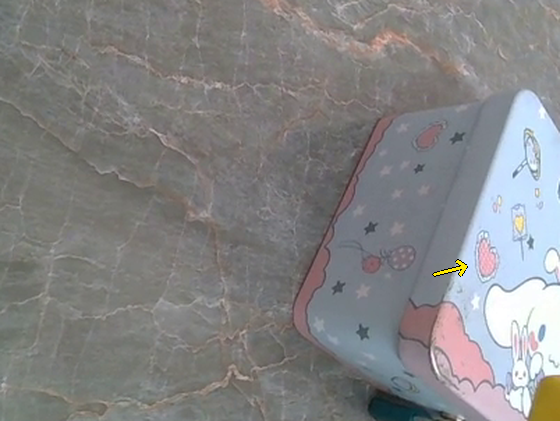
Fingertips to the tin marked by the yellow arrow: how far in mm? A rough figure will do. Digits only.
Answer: 130
